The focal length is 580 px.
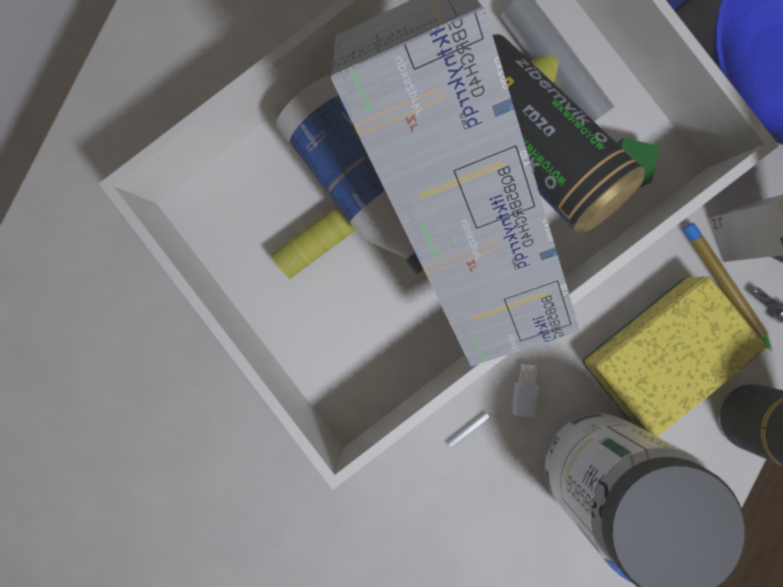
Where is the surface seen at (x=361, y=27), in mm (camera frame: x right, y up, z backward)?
(-15, 137, -297)

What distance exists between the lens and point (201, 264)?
45.4 cm

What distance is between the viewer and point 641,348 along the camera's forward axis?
42.6cm

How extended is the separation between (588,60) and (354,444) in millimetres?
356

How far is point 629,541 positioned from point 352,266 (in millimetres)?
268

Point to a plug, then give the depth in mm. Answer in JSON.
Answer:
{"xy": [525, 392], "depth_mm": 449}

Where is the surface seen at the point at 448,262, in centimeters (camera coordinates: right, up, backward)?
(3.1, 1.7, -31.8)

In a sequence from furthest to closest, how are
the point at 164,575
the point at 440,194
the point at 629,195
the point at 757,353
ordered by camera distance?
the point at 164,575
the point at 757,353
the point at 629,195
the point at 440,194

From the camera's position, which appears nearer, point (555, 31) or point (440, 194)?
point (440, 194)

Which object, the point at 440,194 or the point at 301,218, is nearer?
the point at 440,194

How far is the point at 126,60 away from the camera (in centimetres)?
46.6

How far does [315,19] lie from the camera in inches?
15.38

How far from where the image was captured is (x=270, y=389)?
0.391 metres

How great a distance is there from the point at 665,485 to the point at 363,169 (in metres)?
0.265

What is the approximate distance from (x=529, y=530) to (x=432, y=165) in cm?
32.3

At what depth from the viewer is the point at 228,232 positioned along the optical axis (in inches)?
18.16

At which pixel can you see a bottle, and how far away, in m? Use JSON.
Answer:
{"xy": [344, 166], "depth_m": 0.383}

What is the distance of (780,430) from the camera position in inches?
15.18

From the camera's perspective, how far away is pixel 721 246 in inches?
18.04
